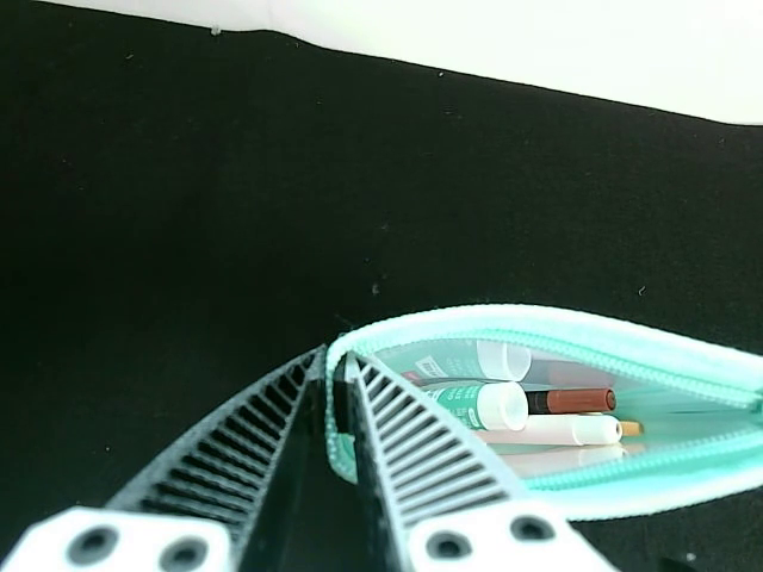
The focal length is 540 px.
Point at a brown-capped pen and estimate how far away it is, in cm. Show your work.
Position in the image: (572, 399)
Edge pixels: (529, 403), (614, 399)
Apparent span = sqrt((614 - 529)^2 + (403 - 399)^2) = 85 px
Real span ≈ 2.6 cm
Depth = focal length * real span / apparent span = 540 * 2.6 / 85 = 16.5 cm
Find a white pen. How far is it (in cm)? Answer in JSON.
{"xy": [551, 430], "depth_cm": 16.8}
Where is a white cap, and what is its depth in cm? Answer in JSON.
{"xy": [506, 406], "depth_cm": 16.7}
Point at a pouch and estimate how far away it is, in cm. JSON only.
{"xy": [668, 346], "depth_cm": 14.6}
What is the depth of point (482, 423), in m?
0.17
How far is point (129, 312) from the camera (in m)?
0.25
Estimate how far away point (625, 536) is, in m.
0.23
